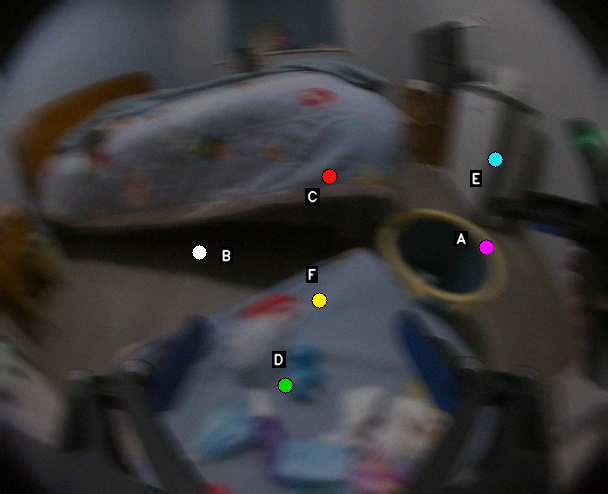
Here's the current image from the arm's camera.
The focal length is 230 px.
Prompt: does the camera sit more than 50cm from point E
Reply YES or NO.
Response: YES

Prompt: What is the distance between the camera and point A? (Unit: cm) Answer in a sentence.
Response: It's roughly 39.1cm from the lens.

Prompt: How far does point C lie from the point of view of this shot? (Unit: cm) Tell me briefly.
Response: Approximately 45.2cm.

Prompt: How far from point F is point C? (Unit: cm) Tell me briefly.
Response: Around 24.6cm.

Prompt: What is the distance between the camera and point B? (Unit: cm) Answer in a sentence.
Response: The camera is 82.4cm from point B.

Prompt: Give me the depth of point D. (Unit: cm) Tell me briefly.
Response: Somewhere near 27.8cm.

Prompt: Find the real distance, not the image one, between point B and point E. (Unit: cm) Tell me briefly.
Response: ~121.5cm

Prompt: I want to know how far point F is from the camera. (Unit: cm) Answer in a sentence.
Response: I'd estimate 37.0cm.

